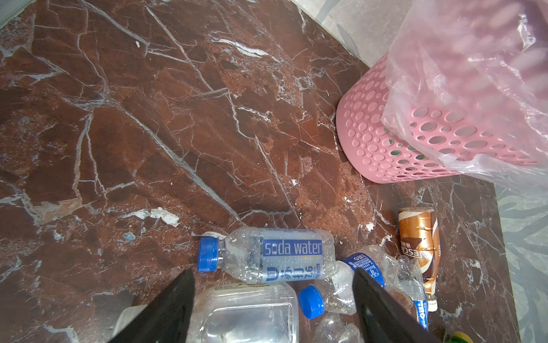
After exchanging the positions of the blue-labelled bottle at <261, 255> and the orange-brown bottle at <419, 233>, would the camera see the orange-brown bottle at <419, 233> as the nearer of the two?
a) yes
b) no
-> a) yes
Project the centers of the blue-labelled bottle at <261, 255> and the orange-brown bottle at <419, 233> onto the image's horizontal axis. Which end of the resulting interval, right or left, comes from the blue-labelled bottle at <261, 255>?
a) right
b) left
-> b) left
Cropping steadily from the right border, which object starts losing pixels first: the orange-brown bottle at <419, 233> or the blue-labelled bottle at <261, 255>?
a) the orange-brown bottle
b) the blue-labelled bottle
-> a) the orange-brown bottle
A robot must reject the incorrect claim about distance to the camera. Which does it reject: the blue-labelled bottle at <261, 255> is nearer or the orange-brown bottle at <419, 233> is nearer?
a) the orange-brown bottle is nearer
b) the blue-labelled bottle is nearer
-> a) the orange-brown bottle is nearer
